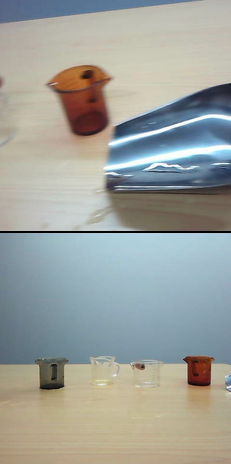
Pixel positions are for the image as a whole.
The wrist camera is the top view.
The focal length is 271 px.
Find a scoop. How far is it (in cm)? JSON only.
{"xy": [203, 140], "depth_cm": 25.5}
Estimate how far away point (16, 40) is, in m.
0.591
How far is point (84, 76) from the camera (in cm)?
31.9
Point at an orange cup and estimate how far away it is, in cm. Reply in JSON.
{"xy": [81, 98], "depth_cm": 28.3}
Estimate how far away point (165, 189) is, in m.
0.242
